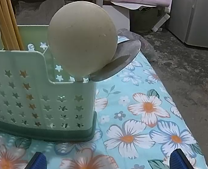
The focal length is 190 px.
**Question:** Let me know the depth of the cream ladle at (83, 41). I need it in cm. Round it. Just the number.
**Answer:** 13

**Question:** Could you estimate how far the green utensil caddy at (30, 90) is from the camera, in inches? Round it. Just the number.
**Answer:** 8

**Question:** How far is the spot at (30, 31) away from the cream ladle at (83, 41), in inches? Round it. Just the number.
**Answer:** 4

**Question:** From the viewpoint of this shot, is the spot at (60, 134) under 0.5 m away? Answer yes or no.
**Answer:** yes

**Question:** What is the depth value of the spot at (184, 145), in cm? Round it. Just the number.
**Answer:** 24

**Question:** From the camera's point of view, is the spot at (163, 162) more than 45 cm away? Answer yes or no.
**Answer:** no

